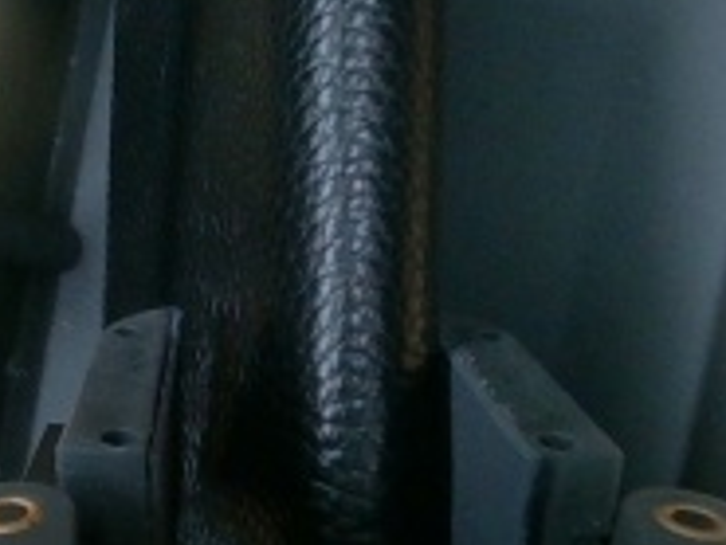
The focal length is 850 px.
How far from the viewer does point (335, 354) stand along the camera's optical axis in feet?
0.30

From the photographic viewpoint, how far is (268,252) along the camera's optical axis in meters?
0.10

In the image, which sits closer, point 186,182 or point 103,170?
point 186,182

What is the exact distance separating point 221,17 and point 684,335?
8.3 centimetres

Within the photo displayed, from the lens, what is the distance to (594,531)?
77 mm

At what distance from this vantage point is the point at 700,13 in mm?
145

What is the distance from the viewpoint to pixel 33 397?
0.616 feet

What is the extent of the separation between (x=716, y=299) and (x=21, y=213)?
13.5 cm

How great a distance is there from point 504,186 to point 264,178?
0.07 metres

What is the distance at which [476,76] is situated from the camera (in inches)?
6.23

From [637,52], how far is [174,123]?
75 millimetres

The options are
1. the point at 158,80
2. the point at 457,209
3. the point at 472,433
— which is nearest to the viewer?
the point at 472,433

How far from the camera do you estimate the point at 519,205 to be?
152 mm

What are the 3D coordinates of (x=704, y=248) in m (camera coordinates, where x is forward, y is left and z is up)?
(0.139, -0.050, 0.003)

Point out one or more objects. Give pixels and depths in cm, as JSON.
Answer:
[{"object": "black grained leather case", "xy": [327, 158], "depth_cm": 9.4}]

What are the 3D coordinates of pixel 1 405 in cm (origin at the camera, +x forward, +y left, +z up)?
(18.6, 8.4, -3.1)

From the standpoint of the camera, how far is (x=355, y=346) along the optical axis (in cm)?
9.1

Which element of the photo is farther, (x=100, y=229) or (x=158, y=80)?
(x=100, y=229)
